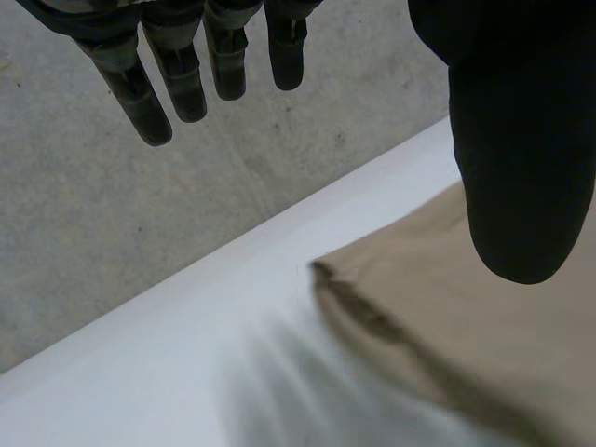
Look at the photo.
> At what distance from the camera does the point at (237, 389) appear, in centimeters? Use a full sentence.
Relative to the camera, the point at (237, 389) sits at a depth of 26.1cm.
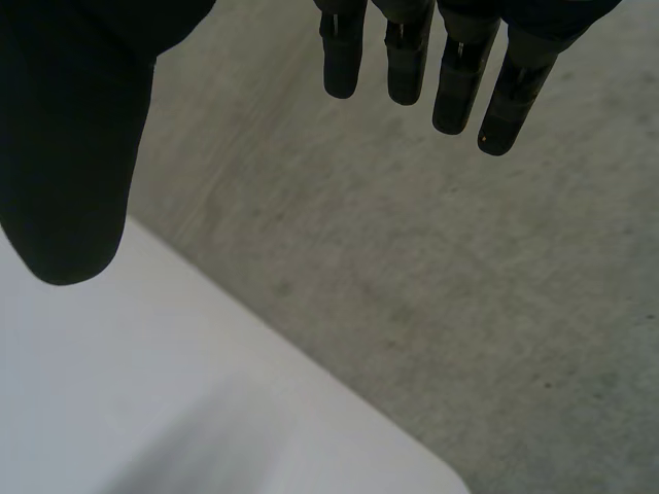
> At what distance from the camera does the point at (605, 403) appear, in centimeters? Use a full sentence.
Relative to the camera, the point at (605, 403) sits at a depth of 61.9cm.
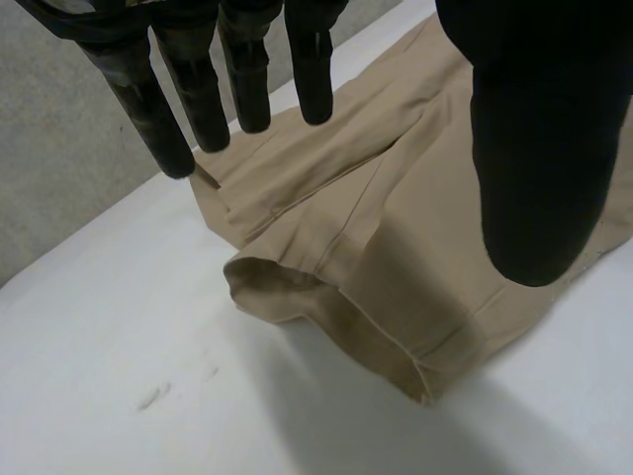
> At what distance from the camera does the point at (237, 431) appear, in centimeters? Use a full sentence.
Relative to the camera, the point at (237, 431) sits at a depth of 21.2cm.
